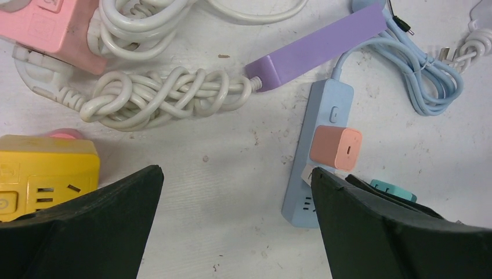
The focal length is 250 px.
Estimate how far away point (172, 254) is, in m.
0.27
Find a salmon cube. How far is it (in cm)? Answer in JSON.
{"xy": [335, 147], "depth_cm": 24.4}
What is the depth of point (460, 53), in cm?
37.7
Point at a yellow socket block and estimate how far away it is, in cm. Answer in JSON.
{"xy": [46, 174], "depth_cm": 14.8}
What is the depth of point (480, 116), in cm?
42.1
